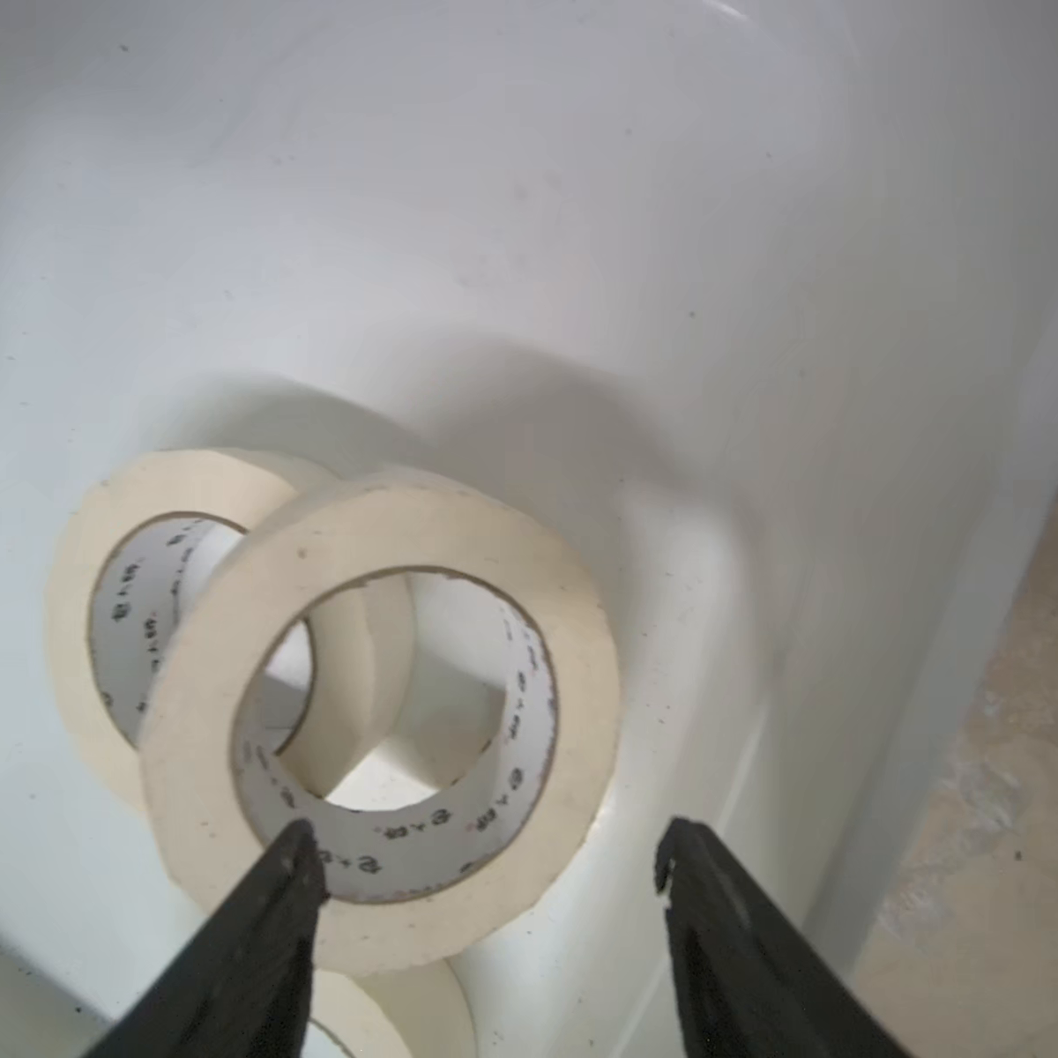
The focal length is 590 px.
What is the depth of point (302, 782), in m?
0.182
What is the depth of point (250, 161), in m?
0.203
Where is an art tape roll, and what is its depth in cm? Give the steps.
Position in the image: (437, 868)
Opposite edges: (185, 621), (589, 823)
Size in pixels = sqrt((589 - 185)**2 + (823 - 621)**2) = 452 px
True size ~ 11.2 cm
Distance from the camera = focal length * true size / size in pixels = 590 * 11.2 / 452 = 14.6 cm
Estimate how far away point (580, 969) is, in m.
0.205
